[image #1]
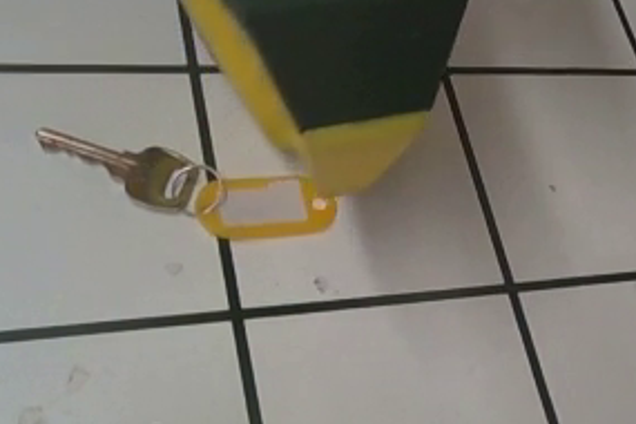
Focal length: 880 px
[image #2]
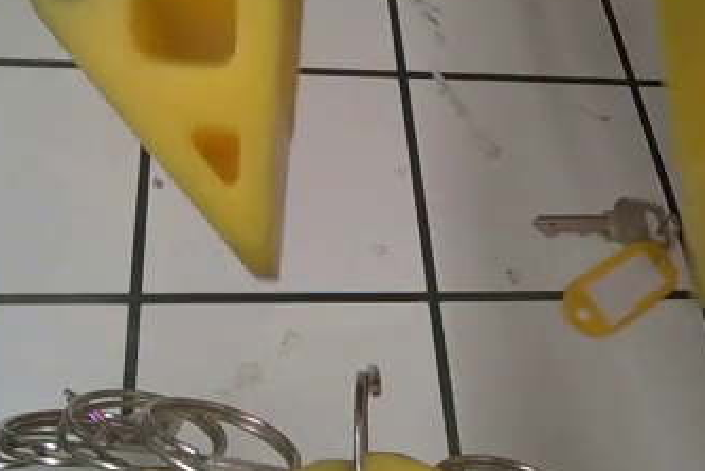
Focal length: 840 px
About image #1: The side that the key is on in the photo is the left.
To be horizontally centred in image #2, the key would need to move left.
